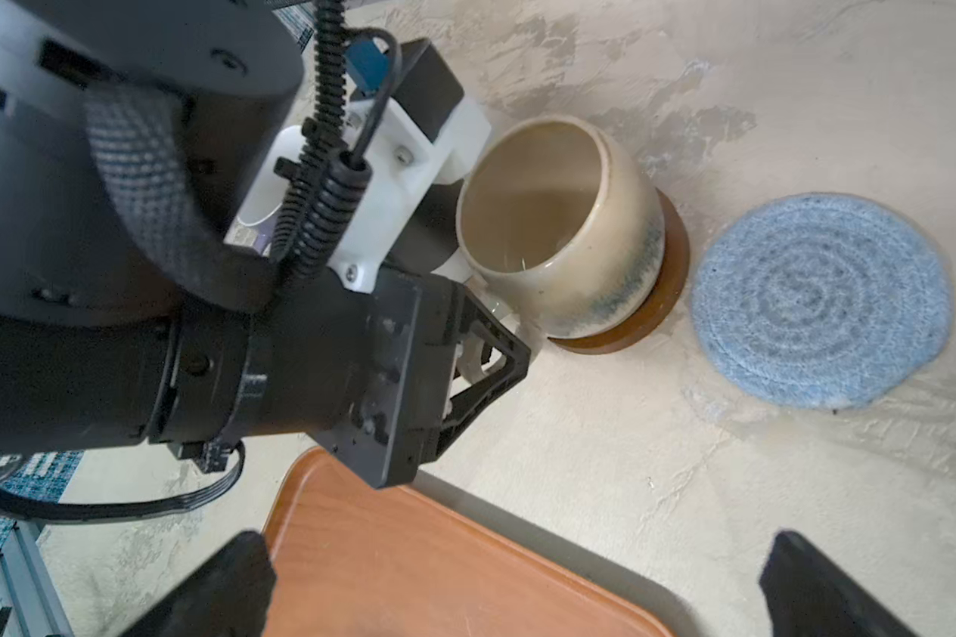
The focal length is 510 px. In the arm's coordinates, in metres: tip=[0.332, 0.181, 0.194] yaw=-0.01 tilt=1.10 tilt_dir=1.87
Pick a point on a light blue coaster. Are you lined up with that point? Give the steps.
Light blue coaster: pixel (821, 300)
Going straight down, the gripper lands at: (718, 589)
Offset right in the picture ≈ 0.073 m
Offset up in the picture ≈ 0.112 m
Picture right, in the arm's axes = (cos(yaw), sin(yaw)) = (cos(-0.01), sin(-0.01)) = (1.000, -0.010)
Picture up, in the arm's axes = (-sin(yaw), cos(yaw)) = (0.010, 1.000)
Move = offset right × picture right + offset up × picture up = 0.073 × (1.000, -0.010) + 0.112 × (0.010, 1.000) = (0.074, 0.111) m
Target = tip + move = (0.332, 0.181) + (0.074, 0.111) = (0.406, 0.292) m
Distance to move = √(0.074² + 0.111²) = 0.133 m
Lined up (within 0.02 m)? 0.133 ≥ 0.02, so no
